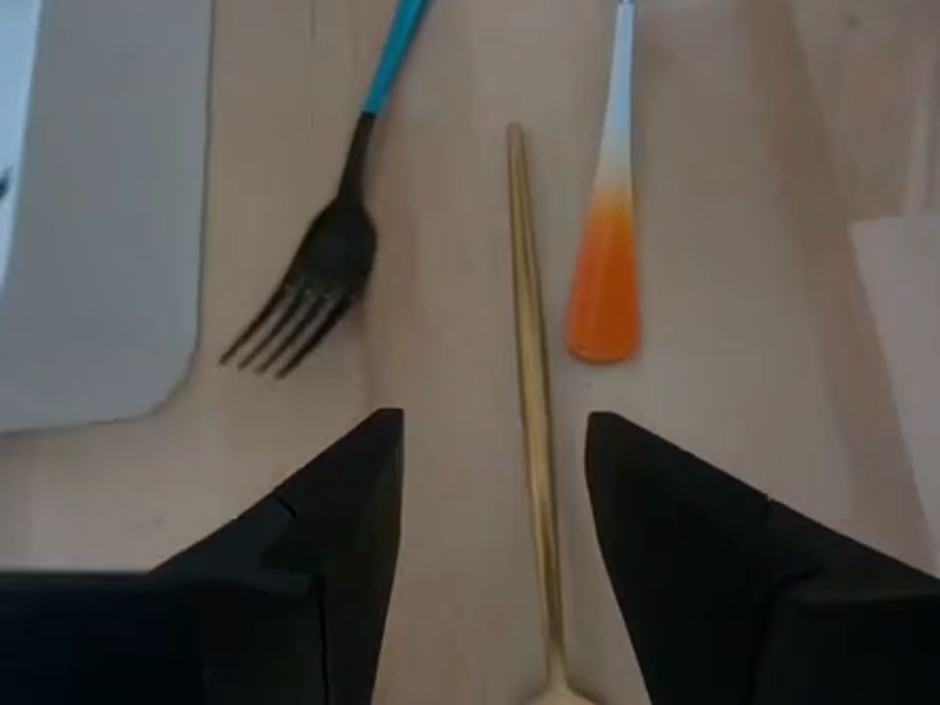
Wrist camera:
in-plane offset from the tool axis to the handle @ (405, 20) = 0.024 meters left; 0.076 meters up
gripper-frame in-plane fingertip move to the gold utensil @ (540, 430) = 0.015 meters right; 0.033 meters down
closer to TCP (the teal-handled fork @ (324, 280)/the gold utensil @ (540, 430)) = the gold utensil
